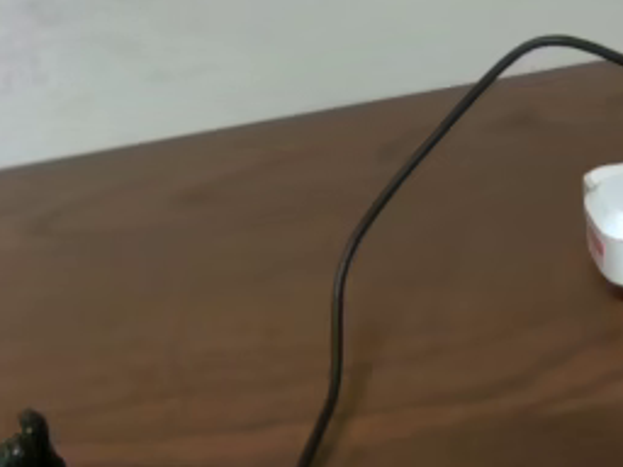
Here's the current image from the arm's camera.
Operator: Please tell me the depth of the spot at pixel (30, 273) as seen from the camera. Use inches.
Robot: 20
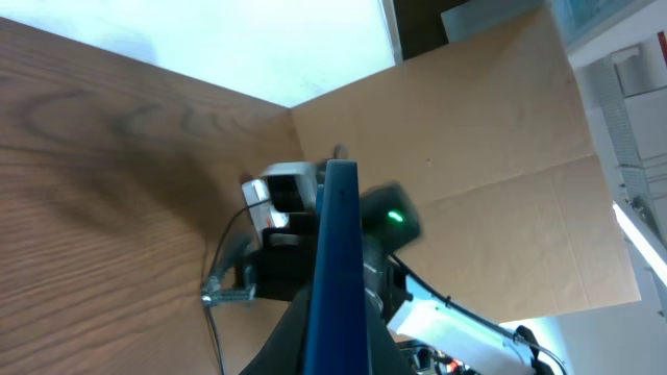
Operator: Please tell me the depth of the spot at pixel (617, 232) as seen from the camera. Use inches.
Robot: 34
